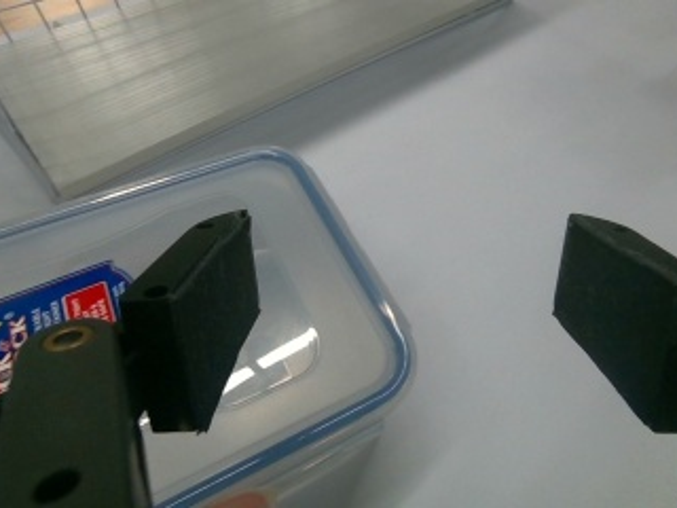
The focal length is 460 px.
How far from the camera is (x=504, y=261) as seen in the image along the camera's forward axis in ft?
0.808

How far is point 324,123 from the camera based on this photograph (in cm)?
31.0

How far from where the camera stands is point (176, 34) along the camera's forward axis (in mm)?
344

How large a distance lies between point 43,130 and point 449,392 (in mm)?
277

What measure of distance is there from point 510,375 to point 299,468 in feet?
0.339

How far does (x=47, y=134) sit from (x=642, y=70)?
427 mm

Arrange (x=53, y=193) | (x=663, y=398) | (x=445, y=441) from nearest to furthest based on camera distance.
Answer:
(x=663, y=398), (x=445, y=441), (x=53, y=193)

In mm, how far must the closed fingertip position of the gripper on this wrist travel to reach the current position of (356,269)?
62

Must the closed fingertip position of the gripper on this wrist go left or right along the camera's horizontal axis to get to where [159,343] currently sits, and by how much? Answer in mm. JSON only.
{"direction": "left", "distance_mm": 42}

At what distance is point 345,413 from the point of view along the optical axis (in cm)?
13.9

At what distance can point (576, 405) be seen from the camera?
0.200 meters

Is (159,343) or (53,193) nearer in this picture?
(159,343)

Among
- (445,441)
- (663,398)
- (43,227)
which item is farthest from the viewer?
(445,441)

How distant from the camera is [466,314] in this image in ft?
0.747

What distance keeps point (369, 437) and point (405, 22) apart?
312 mm

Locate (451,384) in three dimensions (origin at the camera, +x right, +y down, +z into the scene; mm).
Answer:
(52, 60, 207)

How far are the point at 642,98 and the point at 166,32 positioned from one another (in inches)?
14.10

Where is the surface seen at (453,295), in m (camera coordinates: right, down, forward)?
(0.060, 0.021, 0.234)

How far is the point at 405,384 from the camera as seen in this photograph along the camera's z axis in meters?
0.146

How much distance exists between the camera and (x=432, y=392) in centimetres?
20.5

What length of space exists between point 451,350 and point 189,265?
0.530ft

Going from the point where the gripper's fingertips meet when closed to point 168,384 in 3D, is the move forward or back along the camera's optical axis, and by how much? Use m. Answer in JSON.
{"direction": "back", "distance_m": 0.029}

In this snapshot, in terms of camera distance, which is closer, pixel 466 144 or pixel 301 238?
pixel 301 238

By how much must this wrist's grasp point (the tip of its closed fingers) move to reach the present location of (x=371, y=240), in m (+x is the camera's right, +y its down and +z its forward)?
(0.005, -0.003, 0.148)

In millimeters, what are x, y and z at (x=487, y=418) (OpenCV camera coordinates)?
(66, 73, 198)

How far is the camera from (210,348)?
3.38 inches

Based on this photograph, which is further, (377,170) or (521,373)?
(377,170)
